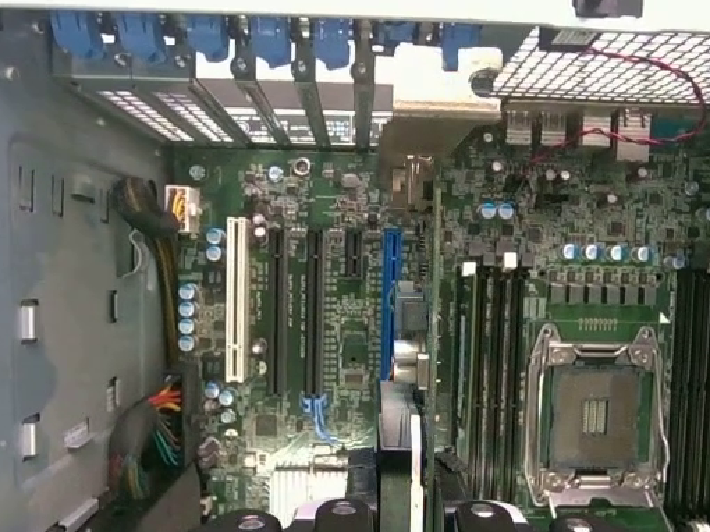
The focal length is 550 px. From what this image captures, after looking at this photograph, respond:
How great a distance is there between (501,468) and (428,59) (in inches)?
9.64

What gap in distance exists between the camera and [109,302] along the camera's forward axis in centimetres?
23.8

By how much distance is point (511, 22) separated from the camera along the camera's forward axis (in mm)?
150

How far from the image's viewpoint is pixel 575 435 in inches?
11.62

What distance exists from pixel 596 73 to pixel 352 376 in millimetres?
187

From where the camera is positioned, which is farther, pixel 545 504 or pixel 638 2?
pixel 545 504

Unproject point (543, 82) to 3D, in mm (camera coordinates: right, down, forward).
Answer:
(83, -80, 241)

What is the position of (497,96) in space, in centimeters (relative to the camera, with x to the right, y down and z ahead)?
(6.7, -8.0, 26.0)

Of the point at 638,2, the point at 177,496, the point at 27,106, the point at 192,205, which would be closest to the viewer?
the point at 638,2

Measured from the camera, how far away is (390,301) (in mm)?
291

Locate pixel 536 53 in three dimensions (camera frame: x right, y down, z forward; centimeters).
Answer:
(6.8, -8.0, 20.7)

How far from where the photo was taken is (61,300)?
0.201 meters

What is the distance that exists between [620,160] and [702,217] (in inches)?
2.84

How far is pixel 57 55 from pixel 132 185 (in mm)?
62

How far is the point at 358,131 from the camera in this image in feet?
0.859

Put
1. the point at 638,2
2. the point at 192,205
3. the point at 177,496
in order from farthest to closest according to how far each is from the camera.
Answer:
the point at 192,205, the point at 177,496, the point at 638,2

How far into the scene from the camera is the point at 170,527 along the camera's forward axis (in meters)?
0.239

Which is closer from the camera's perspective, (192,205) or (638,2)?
(638,2)

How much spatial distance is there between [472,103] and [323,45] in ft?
0.263

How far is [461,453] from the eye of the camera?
29.5cm

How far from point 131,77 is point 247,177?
10.9 centimetres

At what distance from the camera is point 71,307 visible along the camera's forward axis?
20.7 centimetres

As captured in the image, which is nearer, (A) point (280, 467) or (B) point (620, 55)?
(B) point (620, 55)
